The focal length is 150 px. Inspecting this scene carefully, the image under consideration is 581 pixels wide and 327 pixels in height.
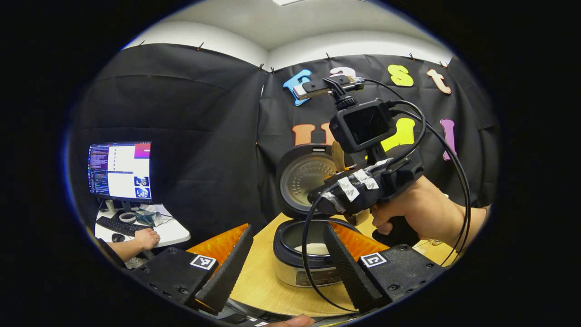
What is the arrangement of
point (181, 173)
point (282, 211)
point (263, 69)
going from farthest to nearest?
1. point (263, 69)
2. point (181, 173)
3. point (282, 211)

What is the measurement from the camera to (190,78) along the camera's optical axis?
22.14 inches

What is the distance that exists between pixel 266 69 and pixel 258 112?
1.755 feet

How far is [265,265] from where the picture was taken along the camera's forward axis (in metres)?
0.315

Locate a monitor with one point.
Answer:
(120, 170)

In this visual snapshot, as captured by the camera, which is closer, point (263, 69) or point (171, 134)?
point (171, 134)

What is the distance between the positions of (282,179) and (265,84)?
109.4 centimetres

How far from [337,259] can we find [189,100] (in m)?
0.969

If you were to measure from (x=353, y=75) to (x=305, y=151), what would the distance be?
0.871 meters

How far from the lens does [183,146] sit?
650mm

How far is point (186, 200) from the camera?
2.177 ft

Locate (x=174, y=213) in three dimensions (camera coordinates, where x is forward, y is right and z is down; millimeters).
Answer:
(592, -674, 322)

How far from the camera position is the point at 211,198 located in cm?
77.8

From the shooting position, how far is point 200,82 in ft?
2.067

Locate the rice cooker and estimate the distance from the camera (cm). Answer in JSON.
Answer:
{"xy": [289, 265], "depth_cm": 19.9}

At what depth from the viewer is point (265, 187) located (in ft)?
3.294

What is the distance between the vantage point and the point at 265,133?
0.998 m

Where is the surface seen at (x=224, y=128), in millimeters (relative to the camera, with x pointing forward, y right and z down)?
(843, -421, -265)

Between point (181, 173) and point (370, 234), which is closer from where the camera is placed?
point (370, 234)
